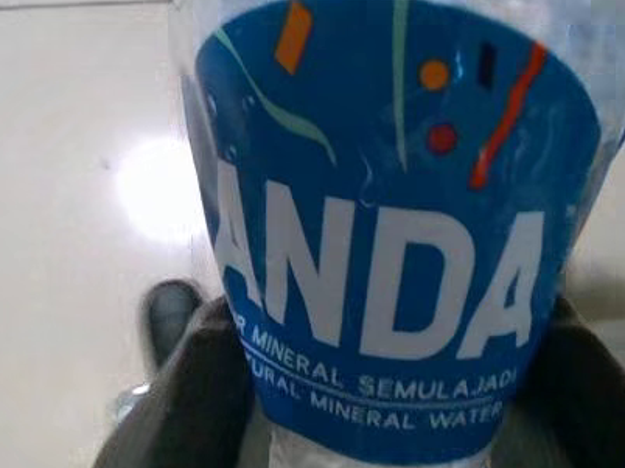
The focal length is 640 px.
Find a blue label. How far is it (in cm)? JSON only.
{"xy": [405, 234], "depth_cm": 5.7}
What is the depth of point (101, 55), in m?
0.60
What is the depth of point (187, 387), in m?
0.07
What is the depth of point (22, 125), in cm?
60.0
